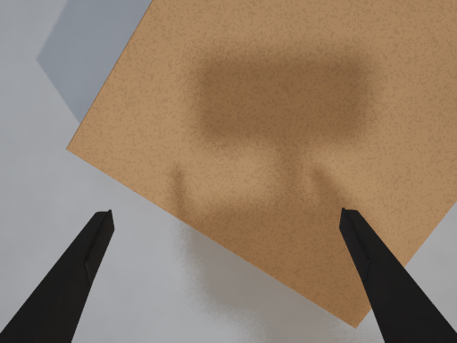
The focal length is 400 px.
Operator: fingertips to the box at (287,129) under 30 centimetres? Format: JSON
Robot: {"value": true}
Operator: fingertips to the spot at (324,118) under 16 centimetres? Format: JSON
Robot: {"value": true}
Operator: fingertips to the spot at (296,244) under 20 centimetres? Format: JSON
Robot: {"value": true}
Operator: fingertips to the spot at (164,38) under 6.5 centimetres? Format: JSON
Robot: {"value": false}
